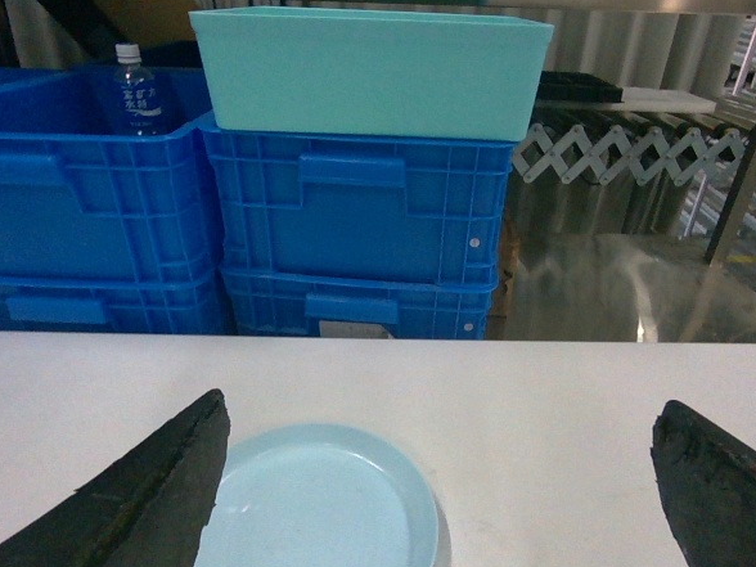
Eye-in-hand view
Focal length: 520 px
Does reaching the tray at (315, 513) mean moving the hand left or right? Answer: left
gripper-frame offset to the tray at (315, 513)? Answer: left by 66 mm, down by 249 mm and forward by 163 mm
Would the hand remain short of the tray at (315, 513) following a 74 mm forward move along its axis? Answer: yes
